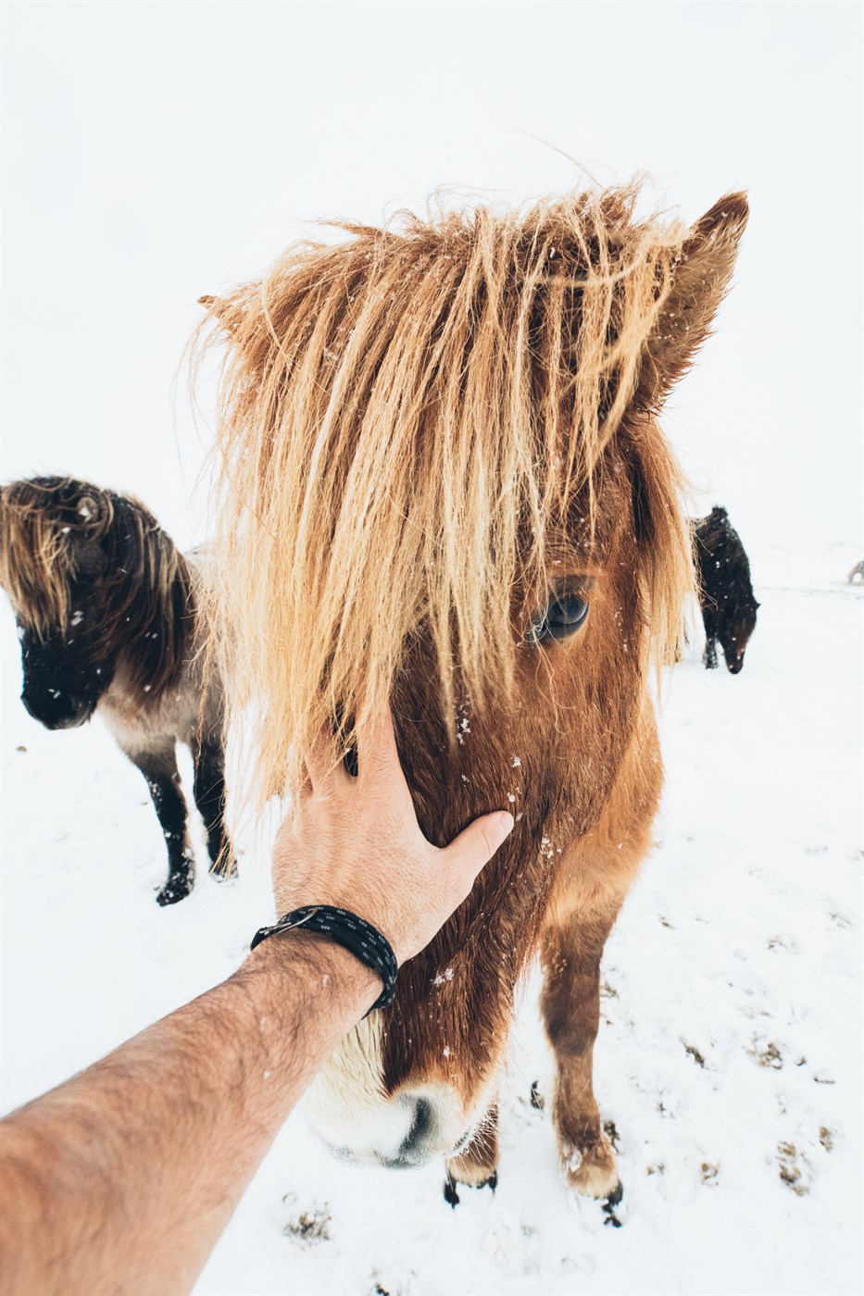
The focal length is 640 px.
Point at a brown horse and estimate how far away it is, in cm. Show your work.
Pixel: (475, 600)
Endpoints: (475, 211), (475, 1183)
Apparent size = 1183 − 211 = 972 px
True size ≈ 81.3 cm
Distance from the camera = focal length × true size / apparent size = 640 × 81.3 / 972 = 53.5 cm
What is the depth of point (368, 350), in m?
0.528
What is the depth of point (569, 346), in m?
0.525
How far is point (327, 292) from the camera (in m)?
0.564
